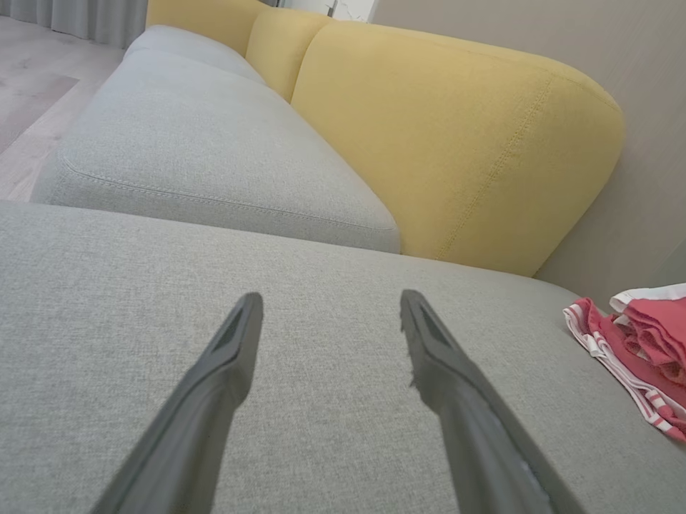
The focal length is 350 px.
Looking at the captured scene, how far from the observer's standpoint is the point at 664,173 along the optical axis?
2.055 feet

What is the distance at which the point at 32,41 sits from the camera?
2.08 metres

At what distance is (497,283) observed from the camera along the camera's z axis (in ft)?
1.58

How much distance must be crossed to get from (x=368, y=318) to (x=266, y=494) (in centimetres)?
15.5

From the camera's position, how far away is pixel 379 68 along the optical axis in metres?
0.89

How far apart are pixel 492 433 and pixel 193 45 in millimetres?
2053

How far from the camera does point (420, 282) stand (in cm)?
38.2

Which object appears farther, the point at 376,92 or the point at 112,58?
the point at 112,58

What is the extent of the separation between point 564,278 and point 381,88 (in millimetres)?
600

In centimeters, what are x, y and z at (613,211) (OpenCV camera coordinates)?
(52.4, -8.8, 68.8)

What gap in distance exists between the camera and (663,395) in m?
0.32

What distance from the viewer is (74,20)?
2.60 metres

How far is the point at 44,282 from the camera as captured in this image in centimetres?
19.5

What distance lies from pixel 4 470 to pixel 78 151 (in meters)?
0.43

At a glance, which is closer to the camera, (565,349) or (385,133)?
(565,349)

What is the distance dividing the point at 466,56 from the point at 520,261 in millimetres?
409

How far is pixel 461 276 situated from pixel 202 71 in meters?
1.01

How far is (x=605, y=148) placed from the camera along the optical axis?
0.61m

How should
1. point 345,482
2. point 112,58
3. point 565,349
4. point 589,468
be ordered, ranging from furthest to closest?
point 112,58
point 565,349
point 589,468
point 345,482

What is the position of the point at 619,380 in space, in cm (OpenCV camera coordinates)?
(28.3, 12.6, 35.4)

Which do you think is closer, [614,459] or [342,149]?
[614,459]

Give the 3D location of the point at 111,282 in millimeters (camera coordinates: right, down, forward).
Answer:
(-148, 16, 214)

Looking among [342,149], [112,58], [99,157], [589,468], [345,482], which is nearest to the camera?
[345,482]
